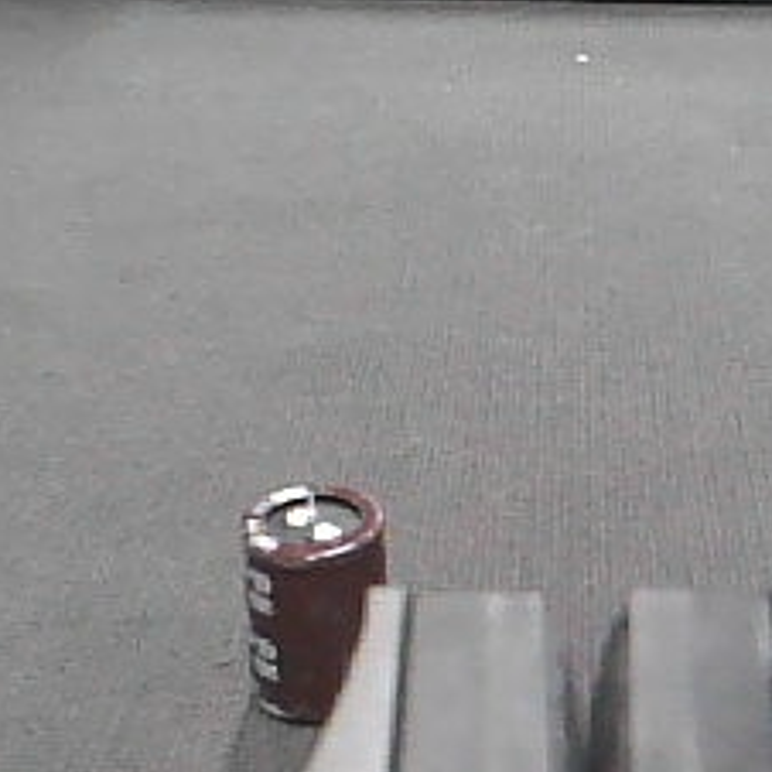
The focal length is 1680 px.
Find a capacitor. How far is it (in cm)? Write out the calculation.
Position in the image: (305, 599)
Endpoints: (315, 486), (315, 722)
Size in pixels = 722 - 486 = 236 px
Physical size ~ 5.1 cm
Depth = focal length * physical size / size in pixels = 1680 * 5.1 / 236 = 36.3 cm
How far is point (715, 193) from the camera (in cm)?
65.6
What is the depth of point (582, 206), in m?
0.642
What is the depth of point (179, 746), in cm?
36.0
